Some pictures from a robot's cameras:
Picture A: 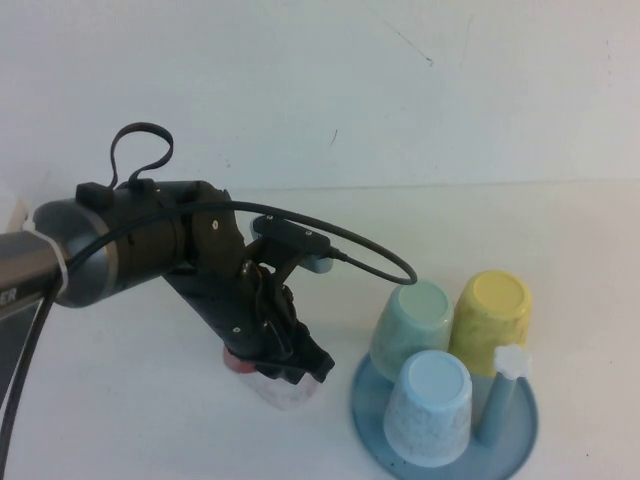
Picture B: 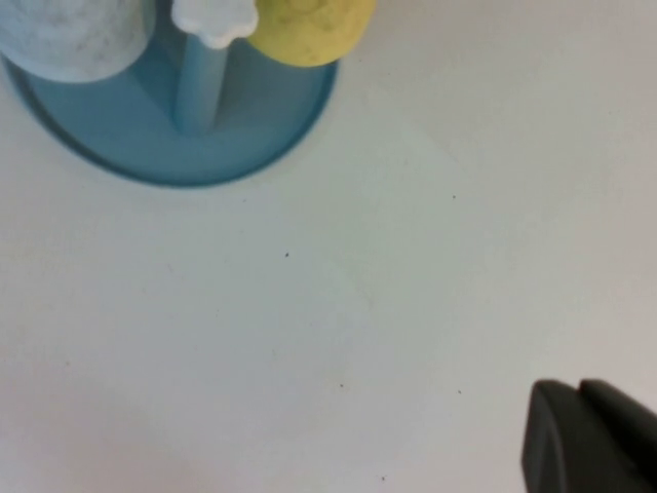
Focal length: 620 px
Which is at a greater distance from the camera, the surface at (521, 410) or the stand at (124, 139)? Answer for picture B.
the surface at (521, 410)
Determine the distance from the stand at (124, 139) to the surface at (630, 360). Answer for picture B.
36.3 centimetres
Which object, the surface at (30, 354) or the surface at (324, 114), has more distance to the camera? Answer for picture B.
the surface at (324, 114)
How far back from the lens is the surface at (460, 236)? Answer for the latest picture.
40.8 centimetres
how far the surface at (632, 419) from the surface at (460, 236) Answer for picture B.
31.5 centimetres
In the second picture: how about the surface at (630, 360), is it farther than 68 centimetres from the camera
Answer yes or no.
no
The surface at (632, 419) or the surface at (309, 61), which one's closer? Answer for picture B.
the surface at (632, 419)
